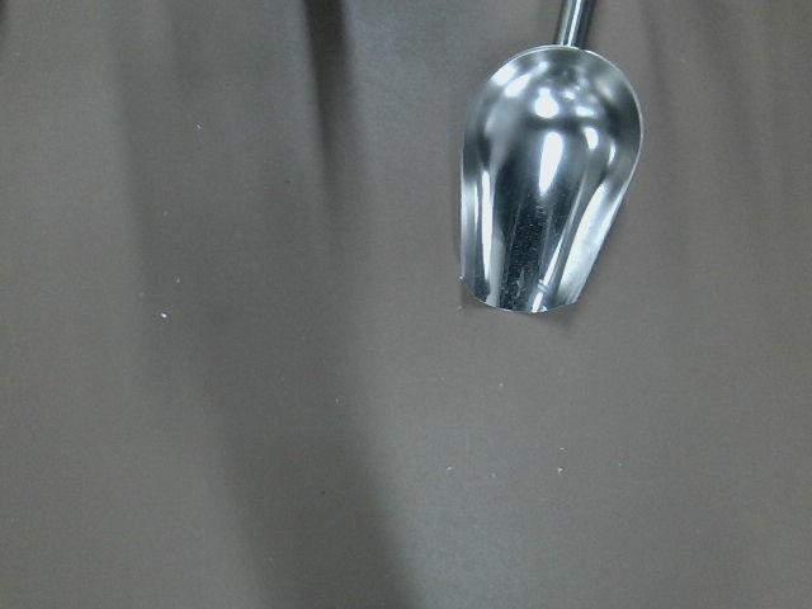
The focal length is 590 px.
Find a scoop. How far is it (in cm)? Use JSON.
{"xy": [553, 127], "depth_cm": 32.3}
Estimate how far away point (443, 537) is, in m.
0.36
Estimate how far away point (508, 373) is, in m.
0.36
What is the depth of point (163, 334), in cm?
36.3
